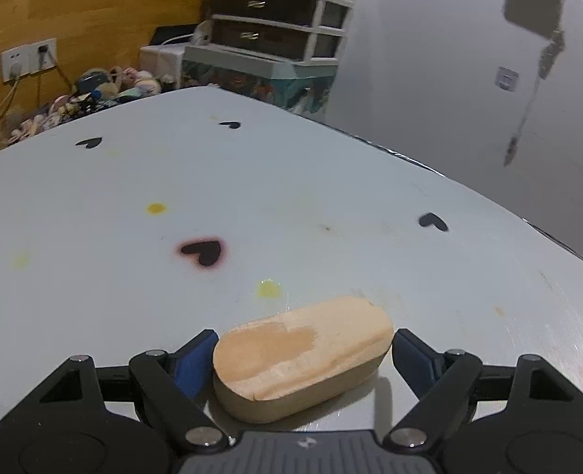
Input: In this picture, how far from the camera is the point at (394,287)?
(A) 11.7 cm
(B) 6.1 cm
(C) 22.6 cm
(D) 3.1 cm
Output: (C)
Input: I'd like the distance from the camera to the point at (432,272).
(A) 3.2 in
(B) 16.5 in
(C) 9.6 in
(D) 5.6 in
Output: (C)
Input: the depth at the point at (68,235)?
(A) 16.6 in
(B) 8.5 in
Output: (B)
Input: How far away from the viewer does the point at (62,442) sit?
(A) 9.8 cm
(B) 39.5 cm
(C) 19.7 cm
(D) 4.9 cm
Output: (D)
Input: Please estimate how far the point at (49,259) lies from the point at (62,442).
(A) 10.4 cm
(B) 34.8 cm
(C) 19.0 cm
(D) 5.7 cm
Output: (C)
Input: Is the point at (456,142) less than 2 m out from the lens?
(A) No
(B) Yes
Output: (B)
